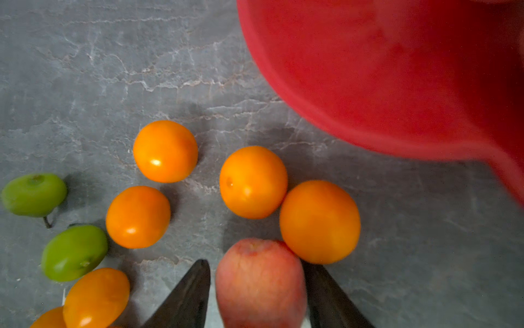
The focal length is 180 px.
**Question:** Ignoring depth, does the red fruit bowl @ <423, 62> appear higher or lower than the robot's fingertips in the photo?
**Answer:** higher

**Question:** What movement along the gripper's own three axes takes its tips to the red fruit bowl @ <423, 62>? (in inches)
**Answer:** right 2.8 in, up 3.5 in and forward 1.1 in

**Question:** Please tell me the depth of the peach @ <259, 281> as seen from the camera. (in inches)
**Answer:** 2.8 in

